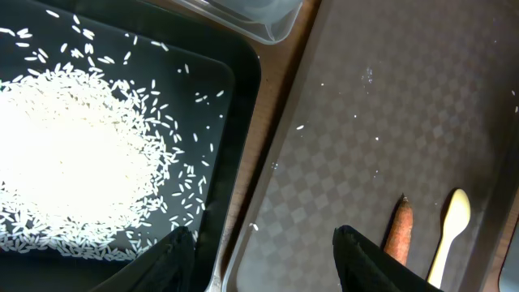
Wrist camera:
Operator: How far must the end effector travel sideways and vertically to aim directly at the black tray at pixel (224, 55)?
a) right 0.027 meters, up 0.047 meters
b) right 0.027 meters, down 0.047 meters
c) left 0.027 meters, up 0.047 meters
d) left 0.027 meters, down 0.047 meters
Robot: c
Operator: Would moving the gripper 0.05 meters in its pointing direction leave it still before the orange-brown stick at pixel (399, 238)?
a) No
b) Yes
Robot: b
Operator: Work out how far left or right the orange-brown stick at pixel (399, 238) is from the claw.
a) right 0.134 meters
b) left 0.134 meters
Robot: a
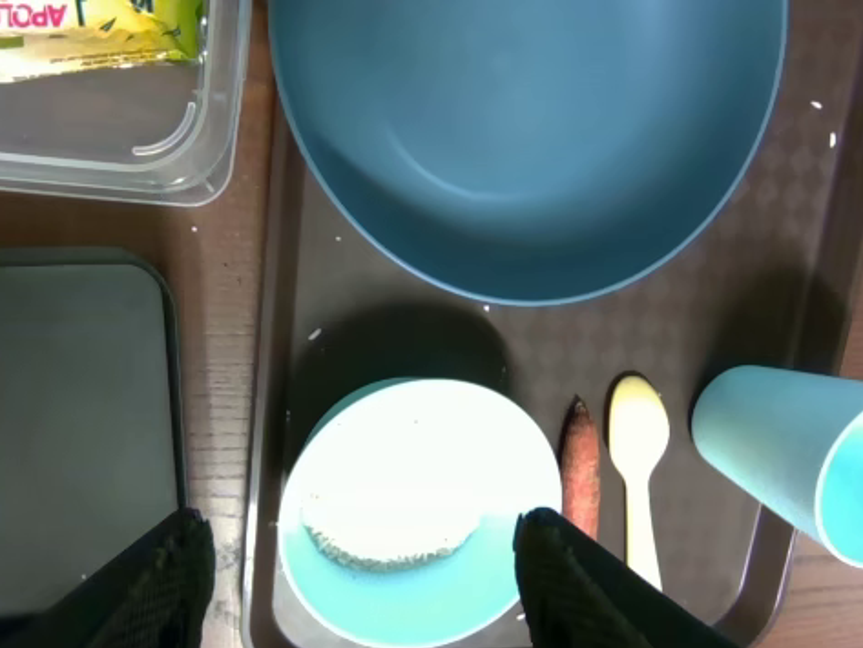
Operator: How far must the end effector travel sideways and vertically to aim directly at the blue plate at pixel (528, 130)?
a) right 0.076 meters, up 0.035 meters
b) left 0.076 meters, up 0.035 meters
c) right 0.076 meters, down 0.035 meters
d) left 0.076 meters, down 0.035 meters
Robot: a
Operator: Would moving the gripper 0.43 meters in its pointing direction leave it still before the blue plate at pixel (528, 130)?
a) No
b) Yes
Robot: a
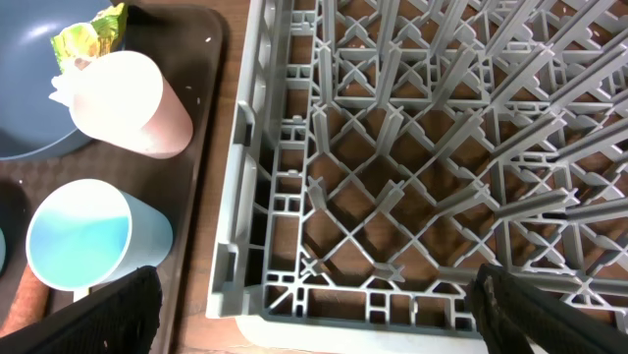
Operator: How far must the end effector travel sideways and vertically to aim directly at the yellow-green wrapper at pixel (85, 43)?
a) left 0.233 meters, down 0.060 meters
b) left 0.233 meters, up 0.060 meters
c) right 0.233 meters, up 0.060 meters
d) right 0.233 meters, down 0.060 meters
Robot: b
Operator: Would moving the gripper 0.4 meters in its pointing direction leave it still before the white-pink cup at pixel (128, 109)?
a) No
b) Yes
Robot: a
